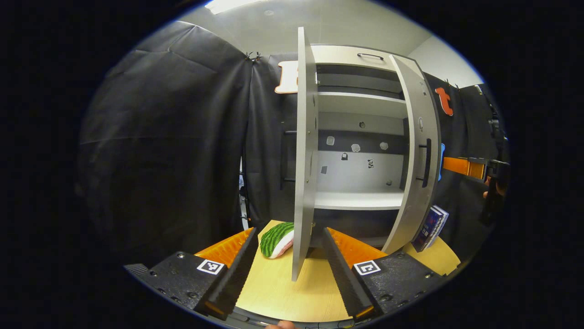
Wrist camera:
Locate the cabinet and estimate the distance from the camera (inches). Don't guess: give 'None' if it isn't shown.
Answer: <360, 199>, 20.3 inches
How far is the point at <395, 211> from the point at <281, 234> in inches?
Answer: around 23.7 inches
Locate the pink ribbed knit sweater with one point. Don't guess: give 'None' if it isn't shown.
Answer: None
